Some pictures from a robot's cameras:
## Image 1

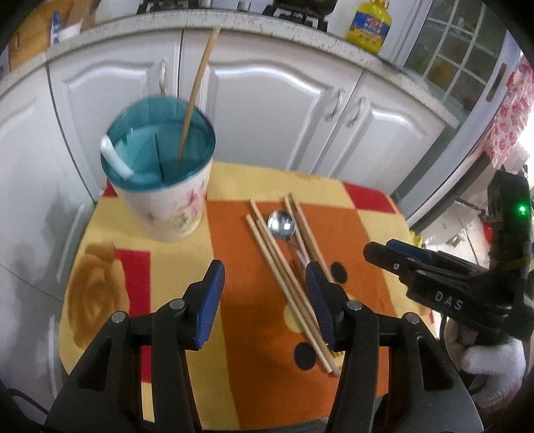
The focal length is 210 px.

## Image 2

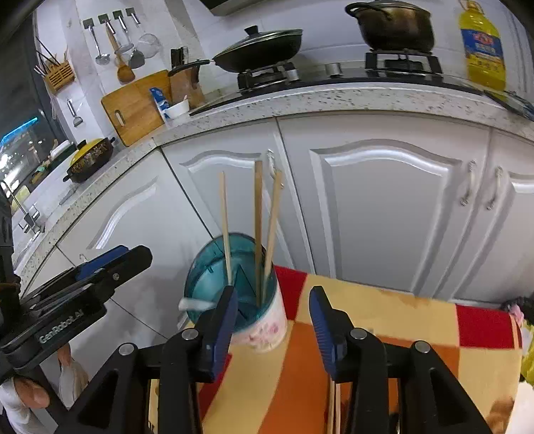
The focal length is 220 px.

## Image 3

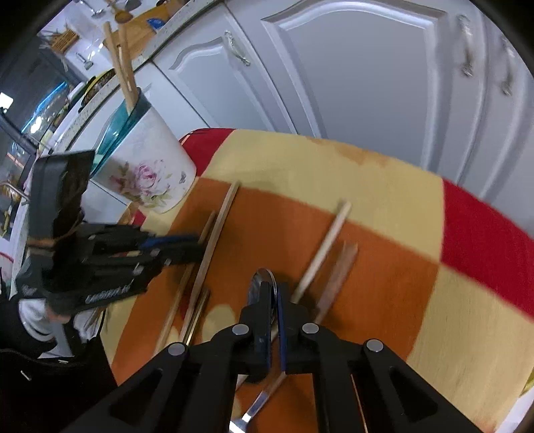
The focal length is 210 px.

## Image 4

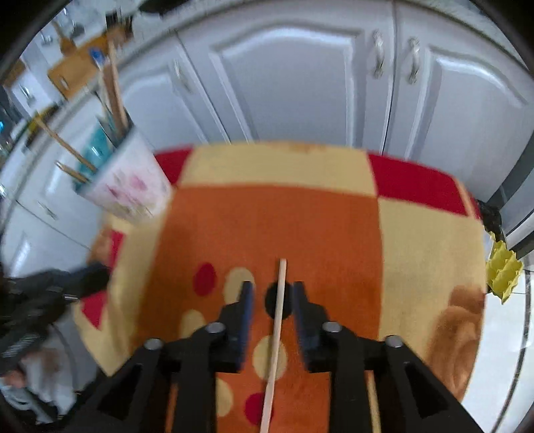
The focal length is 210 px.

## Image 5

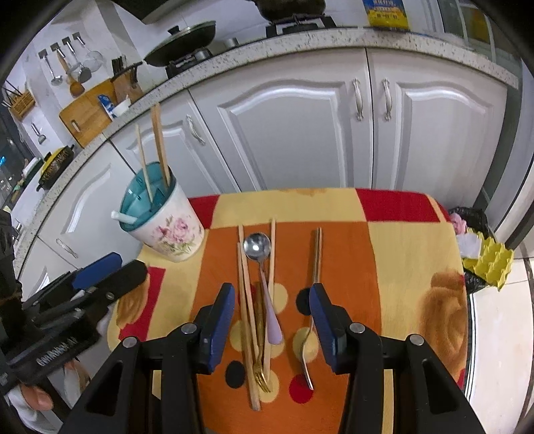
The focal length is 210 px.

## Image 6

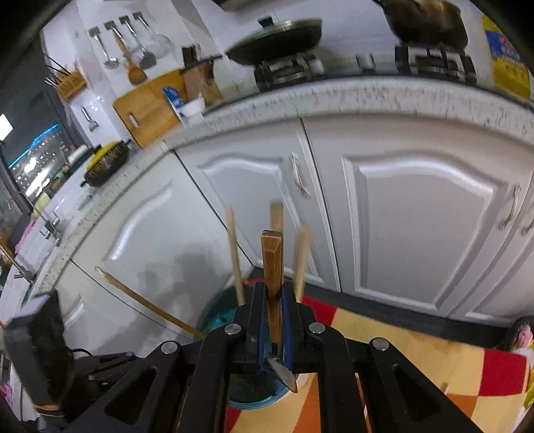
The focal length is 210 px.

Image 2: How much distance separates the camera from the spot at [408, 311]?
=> 253 mm
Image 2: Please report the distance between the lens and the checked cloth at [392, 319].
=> 255 mm
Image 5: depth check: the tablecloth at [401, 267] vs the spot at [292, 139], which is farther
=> the spot at [292, 139]
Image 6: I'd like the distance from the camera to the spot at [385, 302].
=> 633 mm
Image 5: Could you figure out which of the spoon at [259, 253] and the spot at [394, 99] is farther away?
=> the spot at [394, 99]
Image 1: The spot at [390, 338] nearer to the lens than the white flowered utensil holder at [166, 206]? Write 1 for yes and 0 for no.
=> 1
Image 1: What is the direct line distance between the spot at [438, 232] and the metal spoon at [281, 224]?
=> 1616 mm
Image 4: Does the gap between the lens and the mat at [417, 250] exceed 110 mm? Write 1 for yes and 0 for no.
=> 1
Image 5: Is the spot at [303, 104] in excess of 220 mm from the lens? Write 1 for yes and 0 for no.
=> 1
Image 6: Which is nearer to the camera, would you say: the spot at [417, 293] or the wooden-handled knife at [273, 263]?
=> the wooden-handled knife at [273, 263]
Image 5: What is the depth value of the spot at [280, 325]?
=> 232 mm
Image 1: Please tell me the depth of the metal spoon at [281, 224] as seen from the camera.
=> 281 mm
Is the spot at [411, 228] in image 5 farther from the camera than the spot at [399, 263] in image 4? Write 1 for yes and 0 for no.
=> 1
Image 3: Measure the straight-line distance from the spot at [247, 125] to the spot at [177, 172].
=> 514 mm
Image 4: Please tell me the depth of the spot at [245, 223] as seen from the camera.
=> 221 mm
